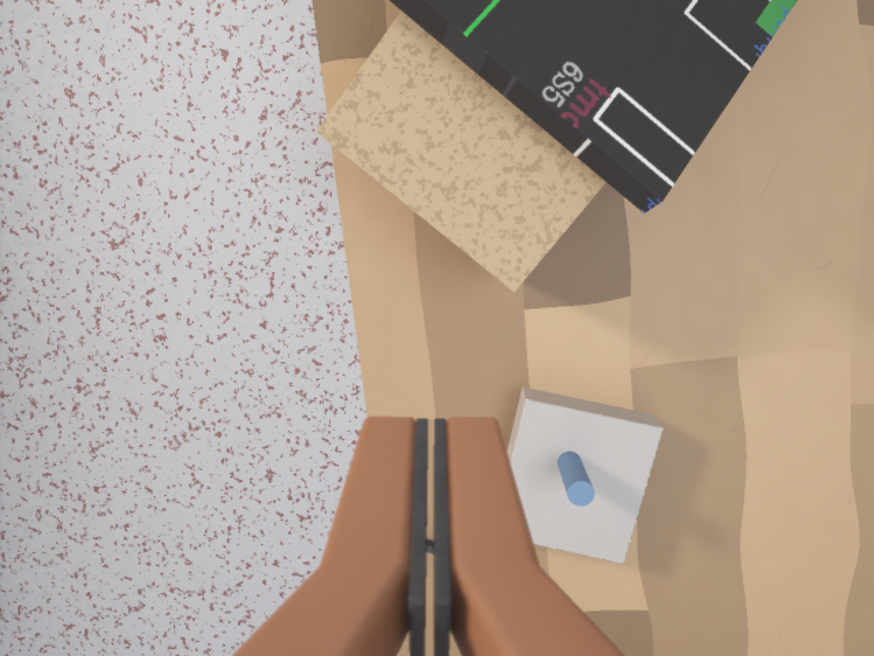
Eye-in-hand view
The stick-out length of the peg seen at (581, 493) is 0.031 metres.
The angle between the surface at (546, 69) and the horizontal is 28°.
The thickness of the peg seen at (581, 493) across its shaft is 0.011 metres.
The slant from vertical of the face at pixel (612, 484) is 90°.
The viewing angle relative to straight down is 12°.
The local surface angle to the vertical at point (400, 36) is 90°.
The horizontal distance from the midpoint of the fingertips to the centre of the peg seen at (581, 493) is 0.091 metres.
